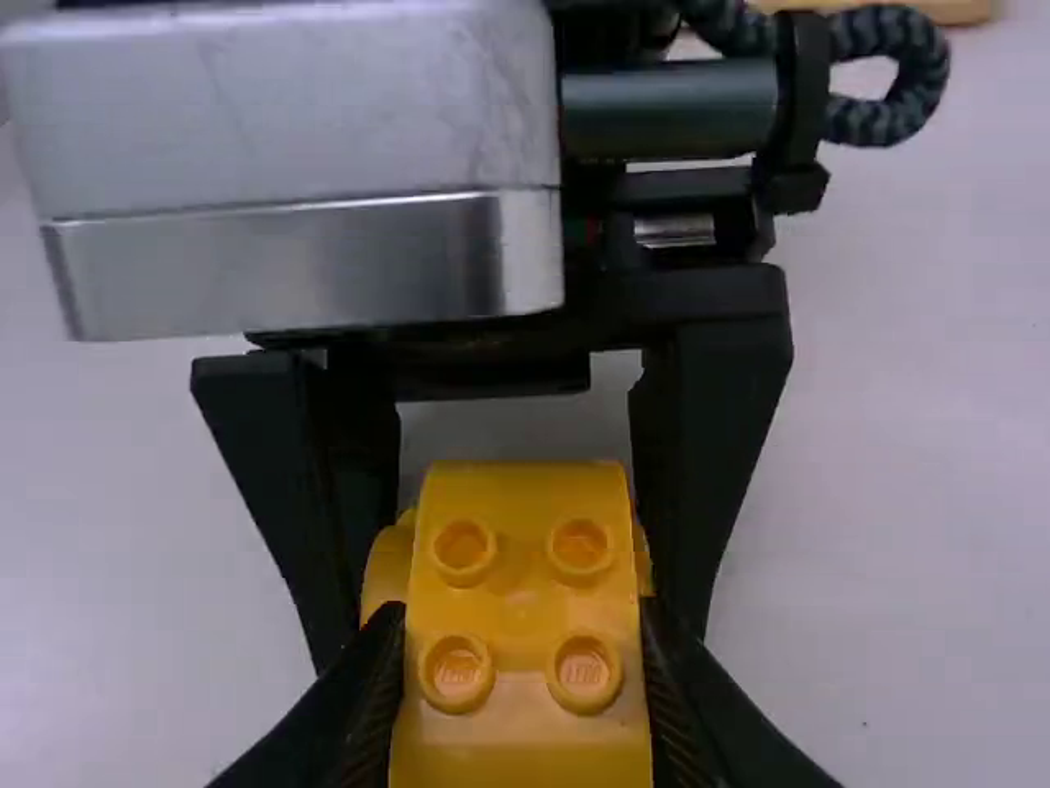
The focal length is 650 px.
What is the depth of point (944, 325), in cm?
19.0
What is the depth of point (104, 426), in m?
0.187
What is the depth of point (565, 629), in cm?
8.4
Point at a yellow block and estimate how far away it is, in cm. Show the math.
Position in the image: (522, 649)
Opposite edges: (407, 626), (639, 626)
Size in pixels = 639 - 407 = 232 px
Real size ≈ 3.0 cm
Depth = focal length × real size / size in pixels = 650 × 3.0 / 232 = 8.4 cm
